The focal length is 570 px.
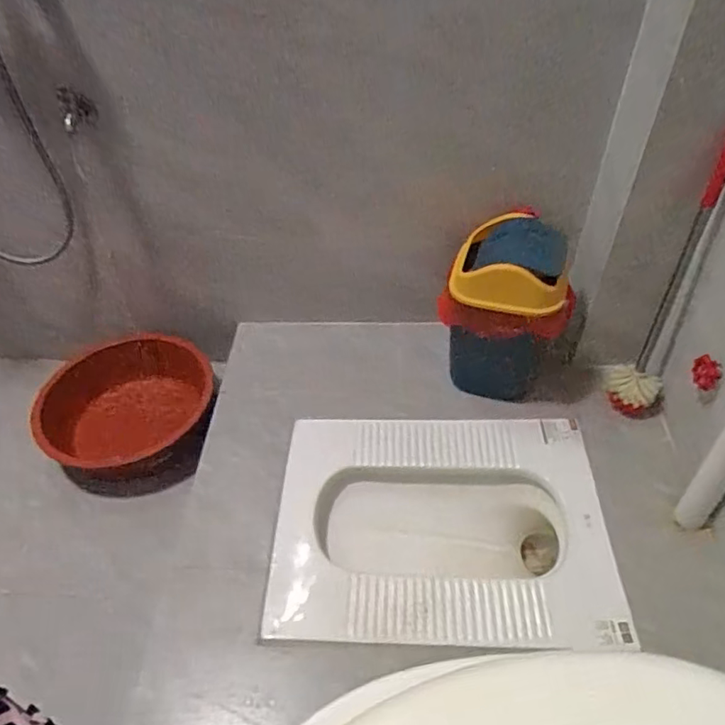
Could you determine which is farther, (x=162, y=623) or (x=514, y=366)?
(x=514, y=366)

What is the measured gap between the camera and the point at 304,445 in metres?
1.166

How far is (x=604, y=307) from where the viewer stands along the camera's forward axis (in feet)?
3.797

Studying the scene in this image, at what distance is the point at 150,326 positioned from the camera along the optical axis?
4.977 ft

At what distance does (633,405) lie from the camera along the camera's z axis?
1.163 meters

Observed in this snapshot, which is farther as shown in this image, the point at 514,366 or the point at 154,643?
the point at 514,366

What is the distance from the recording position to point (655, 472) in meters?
1.096

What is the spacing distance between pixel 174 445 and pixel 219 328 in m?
0.362

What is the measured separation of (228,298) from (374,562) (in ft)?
2.412

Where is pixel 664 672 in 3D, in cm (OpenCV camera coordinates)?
(23.5, 24.1, 44.5)

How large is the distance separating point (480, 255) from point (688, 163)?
0.398 meters

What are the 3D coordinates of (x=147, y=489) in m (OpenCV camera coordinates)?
(-0.490, 0.289, 1.306)

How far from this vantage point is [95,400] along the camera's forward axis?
1366 mm

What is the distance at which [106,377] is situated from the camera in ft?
4.514

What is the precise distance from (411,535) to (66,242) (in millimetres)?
986

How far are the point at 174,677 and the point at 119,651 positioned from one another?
120mm

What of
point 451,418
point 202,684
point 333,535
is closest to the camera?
point 202,684

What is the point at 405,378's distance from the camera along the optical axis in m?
1.295

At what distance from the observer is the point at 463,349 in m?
1.229

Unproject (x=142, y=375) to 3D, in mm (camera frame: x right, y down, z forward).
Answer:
(-528, 31, 1371)

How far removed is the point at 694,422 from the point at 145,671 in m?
1.055

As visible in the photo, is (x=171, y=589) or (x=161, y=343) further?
(x=161, y=343)

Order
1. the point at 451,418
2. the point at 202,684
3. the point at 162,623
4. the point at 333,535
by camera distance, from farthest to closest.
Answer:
the point at 451,418, the point at 333,535, the point at 162,623, the point at 202,684
